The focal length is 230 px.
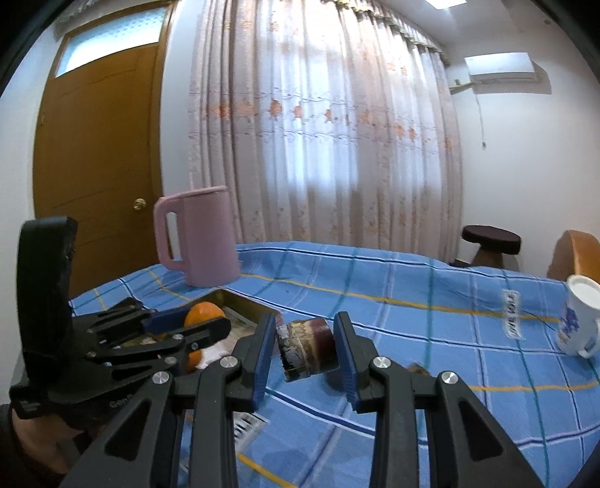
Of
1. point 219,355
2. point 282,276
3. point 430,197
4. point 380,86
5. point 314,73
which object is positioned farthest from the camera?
point 430,197

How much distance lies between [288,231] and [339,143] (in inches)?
24.27

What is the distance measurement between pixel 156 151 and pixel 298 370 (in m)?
1.215

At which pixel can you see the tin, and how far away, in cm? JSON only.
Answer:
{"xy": [244, 302], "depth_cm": 33.5}

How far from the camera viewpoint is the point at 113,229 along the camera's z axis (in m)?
0.827

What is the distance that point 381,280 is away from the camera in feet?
1.284

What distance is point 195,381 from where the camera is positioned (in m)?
0.069

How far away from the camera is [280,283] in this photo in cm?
46.7

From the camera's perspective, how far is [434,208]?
1776mm

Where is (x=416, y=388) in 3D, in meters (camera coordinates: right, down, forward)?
(0.040, 0.045, 0.064)

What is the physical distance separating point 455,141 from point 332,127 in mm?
1503

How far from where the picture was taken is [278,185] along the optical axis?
1.124 m

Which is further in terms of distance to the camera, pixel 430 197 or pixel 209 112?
pixel 430 197

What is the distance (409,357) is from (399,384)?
0.222m

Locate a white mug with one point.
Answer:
(579, 319)

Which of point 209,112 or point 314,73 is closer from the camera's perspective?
point 209,112

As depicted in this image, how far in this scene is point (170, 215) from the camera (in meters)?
0.993

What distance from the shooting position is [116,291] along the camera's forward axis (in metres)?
0.400

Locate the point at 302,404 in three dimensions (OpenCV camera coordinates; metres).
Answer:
(0.000, 0.145, 0.197)
